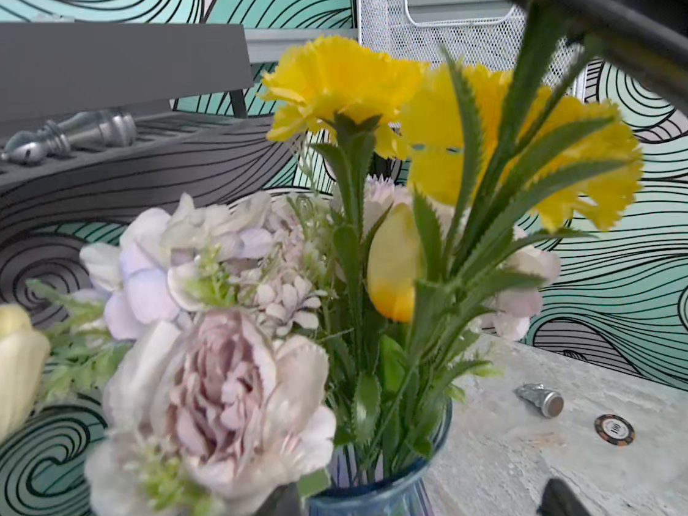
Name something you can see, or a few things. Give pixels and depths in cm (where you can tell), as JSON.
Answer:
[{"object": "yellow tulip bud", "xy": [394, 267], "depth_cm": 16.2}, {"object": "leafy carnation stem", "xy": [535, 46]}]

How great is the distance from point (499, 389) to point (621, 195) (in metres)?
0.46

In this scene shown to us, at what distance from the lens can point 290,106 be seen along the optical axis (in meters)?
0.16

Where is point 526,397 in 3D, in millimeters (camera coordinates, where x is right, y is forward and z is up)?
(225, 476, -162)

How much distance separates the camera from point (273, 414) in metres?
0.12

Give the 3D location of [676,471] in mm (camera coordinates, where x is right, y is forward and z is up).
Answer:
(338, 364, -205)

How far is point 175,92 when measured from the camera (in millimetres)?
257

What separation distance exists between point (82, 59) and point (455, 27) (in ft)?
1.23

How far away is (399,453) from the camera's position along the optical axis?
181 millimetres

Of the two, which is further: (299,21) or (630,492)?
(299,21)

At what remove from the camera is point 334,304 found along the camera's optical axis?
0.18 metres

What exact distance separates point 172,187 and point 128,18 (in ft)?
0.45

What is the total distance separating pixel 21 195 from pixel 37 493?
23.8 centimetres

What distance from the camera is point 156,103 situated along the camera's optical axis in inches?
10.78

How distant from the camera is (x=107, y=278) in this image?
0.18m

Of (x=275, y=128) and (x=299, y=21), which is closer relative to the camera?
(x=275, y=128)

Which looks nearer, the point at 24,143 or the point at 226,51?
the point at 24,143

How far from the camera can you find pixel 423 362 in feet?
0.54
